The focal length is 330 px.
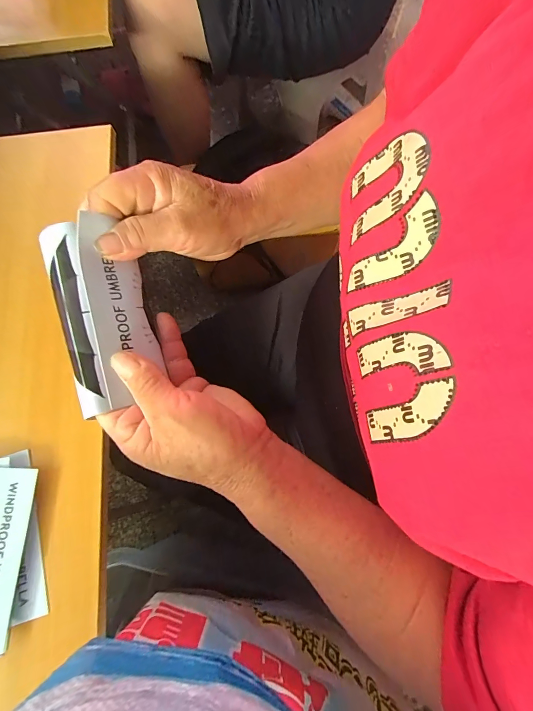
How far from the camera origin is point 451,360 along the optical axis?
13.0cm

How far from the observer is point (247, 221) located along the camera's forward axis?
0.756ft

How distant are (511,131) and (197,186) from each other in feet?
0.519

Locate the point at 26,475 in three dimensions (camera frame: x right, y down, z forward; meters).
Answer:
(-0.181, 0.091, 0.253)

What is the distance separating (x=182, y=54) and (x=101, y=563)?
2.451ft

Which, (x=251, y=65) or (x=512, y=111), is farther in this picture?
(x=251, y=65)

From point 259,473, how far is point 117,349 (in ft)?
0.359

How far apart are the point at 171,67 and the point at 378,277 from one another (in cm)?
65.6

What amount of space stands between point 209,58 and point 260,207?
57.2 centimetres

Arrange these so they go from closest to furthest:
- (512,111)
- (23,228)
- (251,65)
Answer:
(512,111) → (23,228) → (251,65)

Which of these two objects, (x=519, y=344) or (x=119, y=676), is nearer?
(x=519, y=344)

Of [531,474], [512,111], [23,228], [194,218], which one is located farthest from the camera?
[23,228]

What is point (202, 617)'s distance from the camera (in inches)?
9.51

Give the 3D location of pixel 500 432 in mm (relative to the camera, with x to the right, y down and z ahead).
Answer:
(77, 25, 110)

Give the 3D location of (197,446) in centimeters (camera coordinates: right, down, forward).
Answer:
(-3.6, 4.7, 17.4)

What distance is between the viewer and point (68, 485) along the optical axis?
0.263 m

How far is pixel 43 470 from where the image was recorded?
26.7cm

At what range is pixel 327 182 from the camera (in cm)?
25.6

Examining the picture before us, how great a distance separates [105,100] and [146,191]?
1.064 meters

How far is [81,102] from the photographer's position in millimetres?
942

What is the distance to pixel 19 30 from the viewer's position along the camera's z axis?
0.611 m

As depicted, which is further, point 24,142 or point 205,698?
point 24,142

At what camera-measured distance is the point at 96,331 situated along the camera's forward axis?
19.4cm
